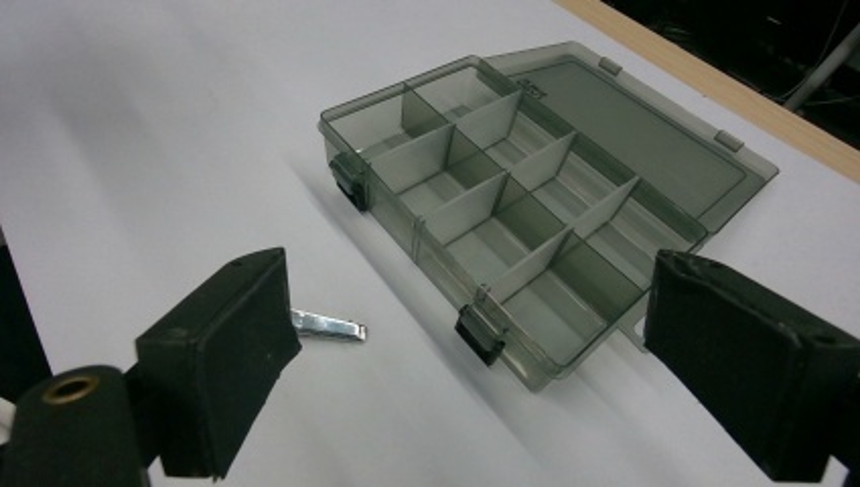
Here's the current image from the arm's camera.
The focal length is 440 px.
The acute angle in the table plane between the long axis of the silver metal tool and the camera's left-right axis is 3 deg.
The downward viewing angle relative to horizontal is 54 deg.
